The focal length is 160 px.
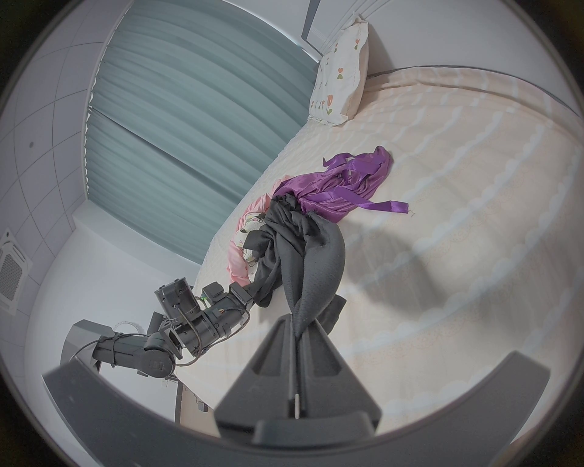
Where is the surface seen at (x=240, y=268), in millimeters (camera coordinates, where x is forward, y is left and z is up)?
(419, 141, -96)

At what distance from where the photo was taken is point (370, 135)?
338 mm

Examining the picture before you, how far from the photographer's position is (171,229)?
212.9 centimetres

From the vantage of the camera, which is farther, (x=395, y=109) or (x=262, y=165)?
(x=262, y=165)

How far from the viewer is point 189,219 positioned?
2010mm

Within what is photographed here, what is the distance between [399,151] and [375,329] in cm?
30.5

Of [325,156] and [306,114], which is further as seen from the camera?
[306,114]

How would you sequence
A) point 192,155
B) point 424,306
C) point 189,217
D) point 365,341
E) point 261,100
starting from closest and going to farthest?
1. point 424,306
2. point 365,341
3. point 261,100
4. point 192,155
5. point 189,217

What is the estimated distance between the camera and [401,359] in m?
0.114

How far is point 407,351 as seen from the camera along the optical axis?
114 millimetres

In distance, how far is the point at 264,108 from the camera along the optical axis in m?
1.169

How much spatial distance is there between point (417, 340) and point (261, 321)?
0.304m

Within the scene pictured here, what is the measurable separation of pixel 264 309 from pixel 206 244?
96.29 inches

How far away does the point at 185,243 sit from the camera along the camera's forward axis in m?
2.363

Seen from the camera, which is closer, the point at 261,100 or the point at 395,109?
the point at 395,109

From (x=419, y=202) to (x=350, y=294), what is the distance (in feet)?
0.534

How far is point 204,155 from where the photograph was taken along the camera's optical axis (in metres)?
1.423

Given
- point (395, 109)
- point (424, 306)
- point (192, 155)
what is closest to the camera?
point (424, 306)

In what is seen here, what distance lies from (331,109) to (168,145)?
1732 mm

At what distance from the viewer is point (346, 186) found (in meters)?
0.271

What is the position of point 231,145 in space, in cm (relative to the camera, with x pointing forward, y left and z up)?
(138.0, 59.6, 87.7)

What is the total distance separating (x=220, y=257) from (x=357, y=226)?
0.926 metres

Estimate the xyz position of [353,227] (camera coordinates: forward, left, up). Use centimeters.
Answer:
(26.2, -10.7, 1.1)
